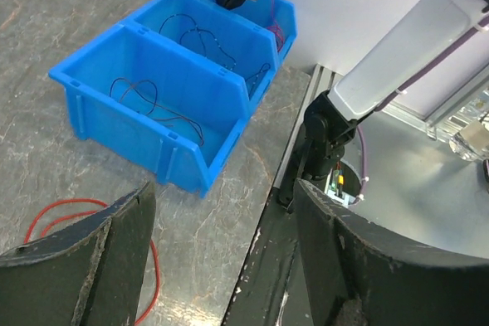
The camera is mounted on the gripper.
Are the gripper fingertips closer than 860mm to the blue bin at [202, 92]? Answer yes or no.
yes
